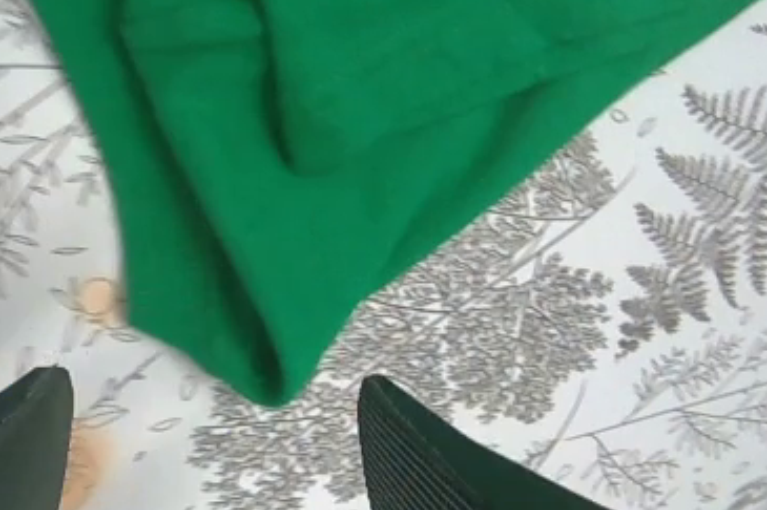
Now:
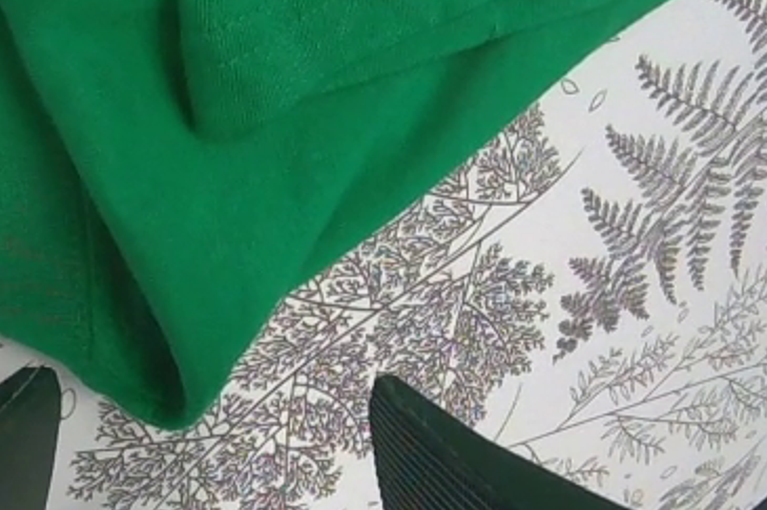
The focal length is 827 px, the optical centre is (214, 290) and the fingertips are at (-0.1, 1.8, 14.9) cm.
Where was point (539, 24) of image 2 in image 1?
[580, 68]
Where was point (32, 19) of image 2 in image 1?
[165, 89]
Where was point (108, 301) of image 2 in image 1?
[224, 303]
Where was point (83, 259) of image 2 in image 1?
[202, 269]
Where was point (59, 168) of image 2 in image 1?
[185, 199]
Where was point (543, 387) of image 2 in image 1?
[606, 383]
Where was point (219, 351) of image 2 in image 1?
[309, 346]
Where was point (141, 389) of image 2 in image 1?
[249, 375]
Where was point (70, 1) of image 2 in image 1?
[194, 74]
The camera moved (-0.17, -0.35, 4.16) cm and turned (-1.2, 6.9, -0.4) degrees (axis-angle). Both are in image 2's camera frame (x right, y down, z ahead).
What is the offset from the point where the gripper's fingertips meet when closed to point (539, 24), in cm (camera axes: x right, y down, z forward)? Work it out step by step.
Match in image 1: (580, 68)
Lens distortion: small
With the camera's turn undone = (580, 68) rotated by (1.2, -6.9, 0.4) degrees = (470, 62)
Parallax in x = 470 − 539 = -69 px
Pixels from centre = 470 − 214 = 256 px
Depth = (focal length × move right − pixels from centre × move ahead) / parallax = (827 × (-0.17) − 256 × 4.16) / (-69) = (-140.59 − 1064.96) / (-69) = -1205.55 / (-69) = 17.5 cm
Right of the camera = (x − centre x) × depth / focal length = (539 − 214) × 17.5 / 827 = 6.9 cm
Down from the camera = (y − centre y) × depth / focal length = (24 − 290) × 17.5 / 827 = -5.6 cm
From the fingertips = (right, down, depth) − fingertips = (6.9, -5.6, 17.5) − (-0.1, 1.8, 14.9) = (7.0, -7.4, 2.6) cm
Is that point where the fingertips would close? no
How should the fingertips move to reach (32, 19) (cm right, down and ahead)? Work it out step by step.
Match in image 1: (165, 89)
Lens distortion: small
With the camera's turn undone = (165, 89) rotated by (1.2, -6.9, 0.4) degrees = (65, 67)
Parallax in y = 67 − 19 = 48 px
Pixels from centre = 67 − 290 = -223 px
Depth = (focal length × move down − pixels from centre × move ahead) / parallax = (827 × (-0.35) − (-223) × 4.16) / 48 = (-289.45 − (-927.68)) / 48 = 638.23 / 48 = 13.3 cm
Right of the camera = (x − centre x) × depth / focal length = (32 − 214) × 13.3 / 827 = -2.9 cm
Down from the camera = (y − centre y) × depth / focal length = (19 − 290) × 13.3 / 827 = -4.4 cm
From the fingertips = (right, down, depth) − fingertips = (-2.9, -4.4, 13.3) − (-0.1, 1.8, 14.9) = (-2.8, -6.2, -1.6) cm
Is that point where the fingertips would close? no
